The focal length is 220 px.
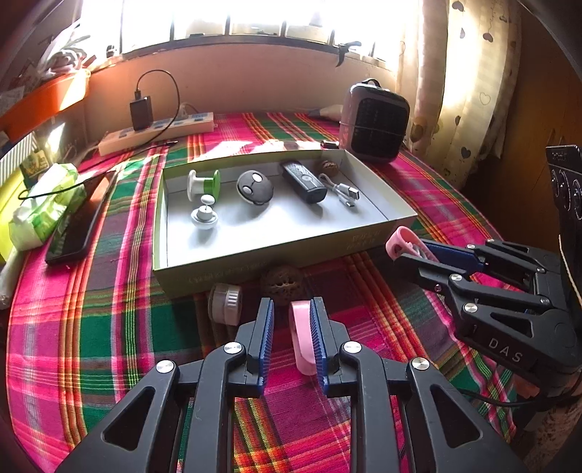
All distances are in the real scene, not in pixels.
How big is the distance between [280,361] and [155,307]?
102 mm

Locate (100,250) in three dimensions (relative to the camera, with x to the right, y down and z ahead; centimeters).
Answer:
(-19.4, 0.4, 16.8)

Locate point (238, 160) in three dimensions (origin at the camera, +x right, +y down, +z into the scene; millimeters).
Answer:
(-61, -101, 243)

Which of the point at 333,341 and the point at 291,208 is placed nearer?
the point at 333,341

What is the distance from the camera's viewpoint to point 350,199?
0.825 ft

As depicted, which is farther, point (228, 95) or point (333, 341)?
point (228, 95)

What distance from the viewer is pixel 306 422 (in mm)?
108

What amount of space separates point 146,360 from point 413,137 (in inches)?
24.90

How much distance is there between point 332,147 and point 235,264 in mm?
313

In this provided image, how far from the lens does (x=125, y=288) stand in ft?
0.491

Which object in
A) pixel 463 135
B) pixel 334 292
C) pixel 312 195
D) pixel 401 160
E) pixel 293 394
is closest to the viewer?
pixel 293 394

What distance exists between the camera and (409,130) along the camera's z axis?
1.500 feet

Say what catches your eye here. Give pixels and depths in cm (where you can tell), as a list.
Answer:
- walnut (282,284): 14.9 cm
- box (284,250): 15.9 cm
- phone (78,218)
- grey cap (226,303): 13.1 cm
- pink clip (301,338): 12.3 cm

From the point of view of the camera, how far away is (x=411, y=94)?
43.0 cm

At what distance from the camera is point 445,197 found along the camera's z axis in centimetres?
32.9

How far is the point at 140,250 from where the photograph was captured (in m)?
0.176

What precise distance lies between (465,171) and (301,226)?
919mm

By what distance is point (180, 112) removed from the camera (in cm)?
35.7
